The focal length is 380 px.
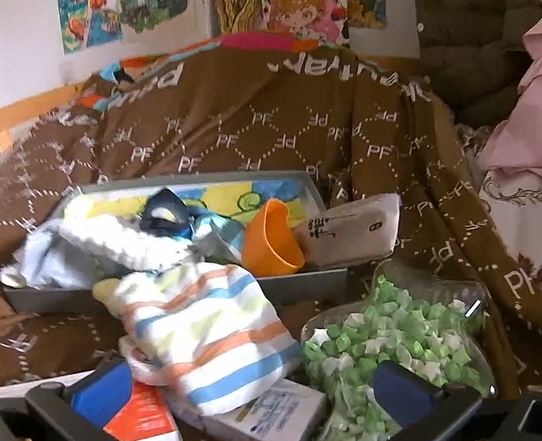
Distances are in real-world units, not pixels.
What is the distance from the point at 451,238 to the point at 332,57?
1.685 ft

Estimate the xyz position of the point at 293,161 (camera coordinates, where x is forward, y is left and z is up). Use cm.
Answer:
(59.6, -3.5, 9.4)

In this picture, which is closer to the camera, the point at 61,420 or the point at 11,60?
the point at 61,420

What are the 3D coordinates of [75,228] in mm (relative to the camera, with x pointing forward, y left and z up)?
(330, 187, -3)

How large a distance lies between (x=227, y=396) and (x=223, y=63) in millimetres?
662

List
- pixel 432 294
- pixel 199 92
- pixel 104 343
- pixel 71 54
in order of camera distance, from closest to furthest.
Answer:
1. pixel 432 294
2. pixel 104 343
3. pixel 199 92
4. pixel 71 54

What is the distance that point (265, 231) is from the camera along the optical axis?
0.344m

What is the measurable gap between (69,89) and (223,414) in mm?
1047

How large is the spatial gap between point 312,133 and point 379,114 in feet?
0.381

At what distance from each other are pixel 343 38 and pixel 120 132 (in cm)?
73.8

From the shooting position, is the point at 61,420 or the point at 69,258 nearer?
the point at 61,420

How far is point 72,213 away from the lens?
491 mm

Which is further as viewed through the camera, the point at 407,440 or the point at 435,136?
the point at 435,136

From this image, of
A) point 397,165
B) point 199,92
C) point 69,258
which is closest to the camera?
point 69,258

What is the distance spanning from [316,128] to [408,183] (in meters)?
0.186

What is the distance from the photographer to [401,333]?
23.9 centimetres

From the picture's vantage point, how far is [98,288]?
1.017 feet

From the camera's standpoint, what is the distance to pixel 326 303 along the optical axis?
351 millimetres

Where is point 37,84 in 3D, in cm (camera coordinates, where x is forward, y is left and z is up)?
(120.9, 89.0, 56.6)

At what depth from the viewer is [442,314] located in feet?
0.809

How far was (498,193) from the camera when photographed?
0.433 meters

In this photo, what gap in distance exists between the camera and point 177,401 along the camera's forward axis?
0.230 meters

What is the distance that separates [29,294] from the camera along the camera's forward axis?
32.0cm
